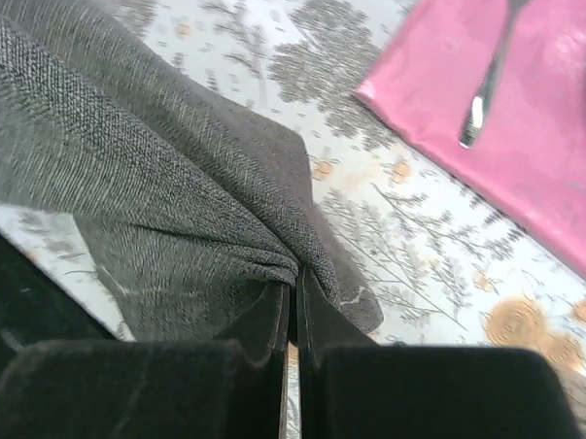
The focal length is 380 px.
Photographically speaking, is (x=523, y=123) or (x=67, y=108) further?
(x=523, y=123)

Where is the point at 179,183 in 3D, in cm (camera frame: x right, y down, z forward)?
(-3.6, -1.2, 12.2)

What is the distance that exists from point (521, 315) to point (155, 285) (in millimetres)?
285

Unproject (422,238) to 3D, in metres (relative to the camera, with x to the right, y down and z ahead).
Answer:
(0.103, 0.015, 0.302)

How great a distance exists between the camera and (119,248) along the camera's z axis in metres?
0.14

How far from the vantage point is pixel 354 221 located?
0.31m

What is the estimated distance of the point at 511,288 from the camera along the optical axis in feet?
0.97

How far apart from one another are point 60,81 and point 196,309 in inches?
3.24

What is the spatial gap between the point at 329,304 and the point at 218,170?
0.196 feet

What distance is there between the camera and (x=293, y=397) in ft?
0.32

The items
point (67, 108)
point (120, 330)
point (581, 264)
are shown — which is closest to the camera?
point (67, 108)

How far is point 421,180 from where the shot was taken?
0.30 meters

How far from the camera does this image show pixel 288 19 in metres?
0.31

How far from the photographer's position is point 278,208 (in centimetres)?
13.2

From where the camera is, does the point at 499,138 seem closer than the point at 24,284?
Yes

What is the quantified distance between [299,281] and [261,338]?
4.7cm

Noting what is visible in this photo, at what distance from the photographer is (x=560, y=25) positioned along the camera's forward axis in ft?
0.91

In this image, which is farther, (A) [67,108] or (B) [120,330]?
(B) [120,330]

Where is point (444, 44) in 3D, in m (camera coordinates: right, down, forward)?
(0.113, -0.130, 0.283)

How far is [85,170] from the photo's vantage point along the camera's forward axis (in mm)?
119

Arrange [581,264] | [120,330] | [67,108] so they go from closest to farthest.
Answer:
[67,108] < [581,264] < [120,330]

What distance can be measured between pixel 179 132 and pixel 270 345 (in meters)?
0.08

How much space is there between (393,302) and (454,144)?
13.3 centimetres
